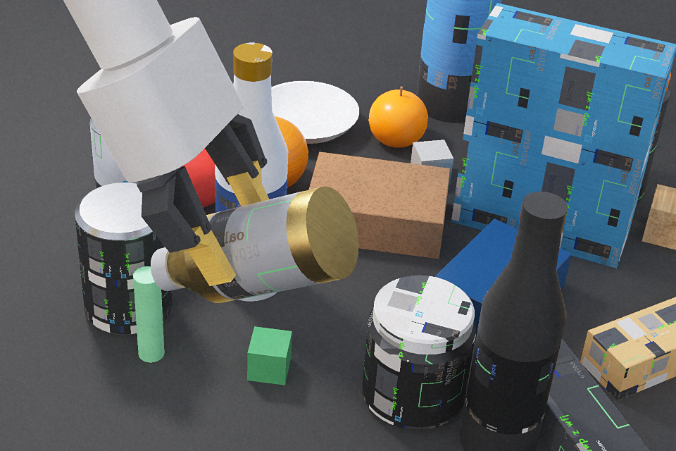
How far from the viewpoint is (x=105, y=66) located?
738 mm

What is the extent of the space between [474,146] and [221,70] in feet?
1.260

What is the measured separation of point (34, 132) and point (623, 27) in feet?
2.348

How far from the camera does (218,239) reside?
0.783 meters

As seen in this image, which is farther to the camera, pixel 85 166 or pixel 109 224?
pixel 85 166

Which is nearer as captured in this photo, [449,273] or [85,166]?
[449,273]

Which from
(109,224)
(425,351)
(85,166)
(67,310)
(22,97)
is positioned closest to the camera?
(425,351)

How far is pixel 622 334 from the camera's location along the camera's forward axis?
0.997 m

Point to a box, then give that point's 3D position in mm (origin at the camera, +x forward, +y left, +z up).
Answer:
(560, 125), at (1058, -193, 86)

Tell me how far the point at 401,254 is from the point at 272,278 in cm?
36.4

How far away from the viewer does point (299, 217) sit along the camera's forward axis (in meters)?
0.751

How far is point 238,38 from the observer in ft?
4.642

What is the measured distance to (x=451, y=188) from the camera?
3.959 feet

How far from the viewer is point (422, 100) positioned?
4.278ft

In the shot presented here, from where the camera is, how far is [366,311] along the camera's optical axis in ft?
3.473

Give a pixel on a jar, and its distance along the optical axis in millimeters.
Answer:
[418, 352], 900 millimeters

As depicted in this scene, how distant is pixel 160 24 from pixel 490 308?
0.303m

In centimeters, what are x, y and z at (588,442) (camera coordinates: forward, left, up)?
(90.6, -18.6, -16.1)

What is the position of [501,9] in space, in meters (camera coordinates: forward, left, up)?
(1.071, -0.144, 0.190)
